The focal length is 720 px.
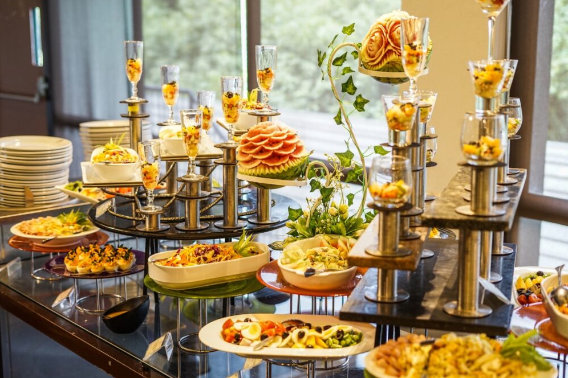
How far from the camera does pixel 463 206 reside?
1.20 meters

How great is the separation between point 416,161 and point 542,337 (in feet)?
1.28

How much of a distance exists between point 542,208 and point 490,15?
1.43 meters

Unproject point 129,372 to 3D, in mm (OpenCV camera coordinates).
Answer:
(-362, 431, 1687)

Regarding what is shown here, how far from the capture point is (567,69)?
8.59 feet

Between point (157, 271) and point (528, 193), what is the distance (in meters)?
1.62

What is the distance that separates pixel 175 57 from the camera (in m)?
5.29

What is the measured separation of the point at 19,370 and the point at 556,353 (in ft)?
6.24

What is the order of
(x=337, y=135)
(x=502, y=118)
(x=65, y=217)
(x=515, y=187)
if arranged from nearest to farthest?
(x=502, y=118)
(x=515, y=187)
(x=65, y=217)
(x=337, y=135)

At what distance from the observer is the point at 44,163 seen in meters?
2.89

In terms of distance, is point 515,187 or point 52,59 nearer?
point 515,187

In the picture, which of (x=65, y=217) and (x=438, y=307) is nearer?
(x=438, y=307)

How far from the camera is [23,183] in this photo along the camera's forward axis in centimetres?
284

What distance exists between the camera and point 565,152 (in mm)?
2665

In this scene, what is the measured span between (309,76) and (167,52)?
1513 mm

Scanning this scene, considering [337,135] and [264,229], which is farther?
[337,135]

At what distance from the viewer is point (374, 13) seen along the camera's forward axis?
3.61 metres

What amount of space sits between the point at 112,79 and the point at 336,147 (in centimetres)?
179

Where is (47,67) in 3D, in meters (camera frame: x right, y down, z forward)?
(-1.70, -0.88, 5.16)

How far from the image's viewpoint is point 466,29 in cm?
268

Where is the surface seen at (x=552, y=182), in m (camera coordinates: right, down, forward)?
(1.01, -0.02, 2.71)

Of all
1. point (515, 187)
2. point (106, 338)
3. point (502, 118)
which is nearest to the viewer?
point (502, 118)

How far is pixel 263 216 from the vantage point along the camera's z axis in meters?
1.93
